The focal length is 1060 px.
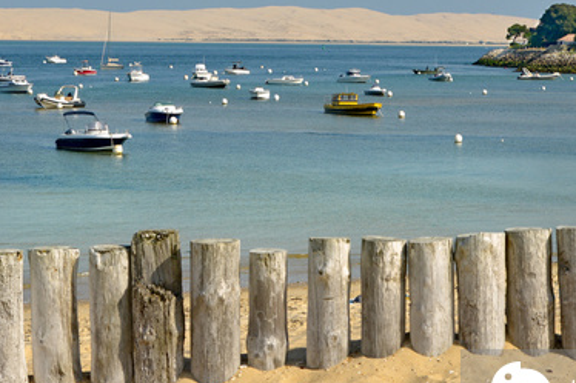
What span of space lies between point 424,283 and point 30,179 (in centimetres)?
3227

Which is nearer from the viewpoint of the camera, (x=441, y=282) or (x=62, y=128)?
(x=441, y=282)

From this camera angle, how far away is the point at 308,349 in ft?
27.3

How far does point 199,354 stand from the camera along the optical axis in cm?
811

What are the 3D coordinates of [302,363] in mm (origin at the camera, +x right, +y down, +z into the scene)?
(113, 1365, 8427)

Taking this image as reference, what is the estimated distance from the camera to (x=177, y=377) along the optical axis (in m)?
8.14

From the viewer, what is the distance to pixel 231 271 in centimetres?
806

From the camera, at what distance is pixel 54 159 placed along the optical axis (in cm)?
4608

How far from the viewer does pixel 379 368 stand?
818 cm

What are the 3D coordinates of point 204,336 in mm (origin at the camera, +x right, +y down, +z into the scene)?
(-641, 1104, 8057)

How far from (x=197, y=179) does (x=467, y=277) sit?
31341mm

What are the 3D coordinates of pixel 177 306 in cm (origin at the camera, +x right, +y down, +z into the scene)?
(-84, 88, 804)

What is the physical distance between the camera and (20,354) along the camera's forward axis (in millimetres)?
7881

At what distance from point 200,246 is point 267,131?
56.3 metres

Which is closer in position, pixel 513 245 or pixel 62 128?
pixel 513 245

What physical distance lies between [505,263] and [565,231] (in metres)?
0.54

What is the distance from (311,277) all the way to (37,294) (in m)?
2.10

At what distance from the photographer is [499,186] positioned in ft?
122

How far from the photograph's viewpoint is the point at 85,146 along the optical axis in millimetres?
47426

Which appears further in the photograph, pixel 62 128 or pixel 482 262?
pixel 62 128

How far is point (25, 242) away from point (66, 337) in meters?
17.2
